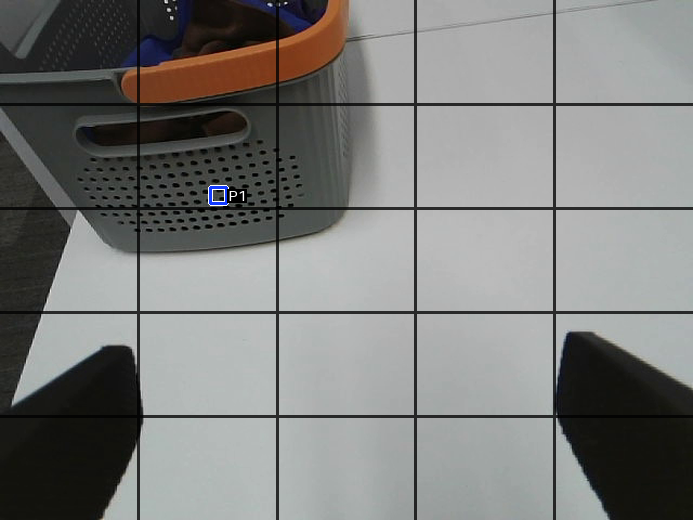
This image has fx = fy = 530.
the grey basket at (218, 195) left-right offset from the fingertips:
left 9.5 centimeters
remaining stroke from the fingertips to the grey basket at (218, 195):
30.7 centimeters
